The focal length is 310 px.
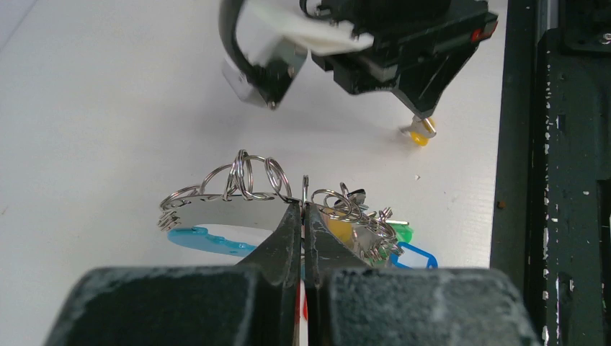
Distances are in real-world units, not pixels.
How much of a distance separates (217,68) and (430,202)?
296mm

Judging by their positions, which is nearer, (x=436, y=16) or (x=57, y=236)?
(x=436, y=16)

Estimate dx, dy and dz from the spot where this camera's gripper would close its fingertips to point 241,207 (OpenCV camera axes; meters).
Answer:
(-0.032, -0.001, 0.012)

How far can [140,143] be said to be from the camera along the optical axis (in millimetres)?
368

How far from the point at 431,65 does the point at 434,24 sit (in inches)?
2.07

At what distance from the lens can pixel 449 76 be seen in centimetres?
23.0

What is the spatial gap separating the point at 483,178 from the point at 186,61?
376mm

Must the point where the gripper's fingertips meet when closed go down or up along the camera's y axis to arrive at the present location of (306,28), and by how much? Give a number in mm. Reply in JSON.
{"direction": "up", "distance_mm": 87}

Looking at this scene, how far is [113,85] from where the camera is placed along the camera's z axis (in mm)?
408

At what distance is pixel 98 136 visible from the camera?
0.381 m

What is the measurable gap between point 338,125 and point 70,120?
34.5 centimetres

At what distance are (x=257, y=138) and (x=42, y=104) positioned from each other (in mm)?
312

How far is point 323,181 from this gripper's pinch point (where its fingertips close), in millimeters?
168

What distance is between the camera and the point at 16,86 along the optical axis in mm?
433

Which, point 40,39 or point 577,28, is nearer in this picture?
point 577,28

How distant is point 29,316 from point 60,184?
0.143 m

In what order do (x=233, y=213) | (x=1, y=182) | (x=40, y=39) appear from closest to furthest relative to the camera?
1. (x=233, y=213)
2. (x=1, y=182)
3. (x=40, y=39)

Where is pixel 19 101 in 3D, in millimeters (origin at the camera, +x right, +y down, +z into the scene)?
(-395, -102, 421)

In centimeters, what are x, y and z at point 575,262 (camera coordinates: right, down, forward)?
(22.3, 7.2, 25.6)

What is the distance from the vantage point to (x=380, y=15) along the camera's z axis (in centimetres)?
16.4

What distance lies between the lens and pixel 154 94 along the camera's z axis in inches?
15.45

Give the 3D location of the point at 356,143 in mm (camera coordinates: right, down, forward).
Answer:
(50, -34, 326)

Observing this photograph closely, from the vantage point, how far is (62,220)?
346mm

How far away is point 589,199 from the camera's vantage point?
0.271 m

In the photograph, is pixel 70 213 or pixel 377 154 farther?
pixel 70 213

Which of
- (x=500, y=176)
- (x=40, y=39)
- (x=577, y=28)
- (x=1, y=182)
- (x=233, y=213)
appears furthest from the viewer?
(x=40, y=39)

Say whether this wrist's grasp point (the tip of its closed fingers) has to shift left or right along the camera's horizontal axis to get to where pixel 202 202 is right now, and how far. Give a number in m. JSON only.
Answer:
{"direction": "left", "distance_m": 0.053}
